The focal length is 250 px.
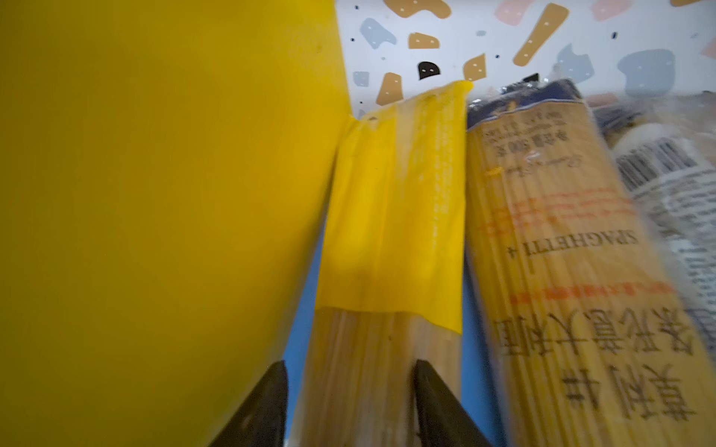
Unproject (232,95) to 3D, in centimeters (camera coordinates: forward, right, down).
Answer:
(7.3, -3.5, -3.8)

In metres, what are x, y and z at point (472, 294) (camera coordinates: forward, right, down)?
(0.136, 0.065, 0.030)

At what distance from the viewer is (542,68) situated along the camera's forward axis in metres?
0.262

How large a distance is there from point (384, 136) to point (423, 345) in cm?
11.0

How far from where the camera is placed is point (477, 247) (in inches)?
4.96

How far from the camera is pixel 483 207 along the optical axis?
128 millimetres

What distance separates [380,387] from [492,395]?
2.55 inches

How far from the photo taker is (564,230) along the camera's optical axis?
10.9 centimetres

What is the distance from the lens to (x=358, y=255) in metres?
0.117

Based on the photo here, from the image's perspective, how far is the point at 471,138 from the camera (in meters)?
0.147

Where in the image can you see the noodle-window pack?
(561,271)

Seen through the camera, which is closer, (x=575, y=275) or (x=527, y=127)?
(x=575, y=275)

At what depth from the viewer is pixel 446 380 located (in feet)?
0.298

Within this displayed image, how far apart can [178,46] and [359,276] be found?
8.9cm

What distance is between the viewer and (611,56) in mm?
238

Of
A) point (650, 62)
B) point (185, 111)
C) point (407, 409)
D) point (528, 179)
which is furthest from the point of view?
point (650, 62)

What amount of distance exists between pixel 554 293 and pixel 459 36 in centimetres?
26.6

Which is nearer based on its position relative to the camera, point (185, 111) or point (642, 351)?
point (185, 111)
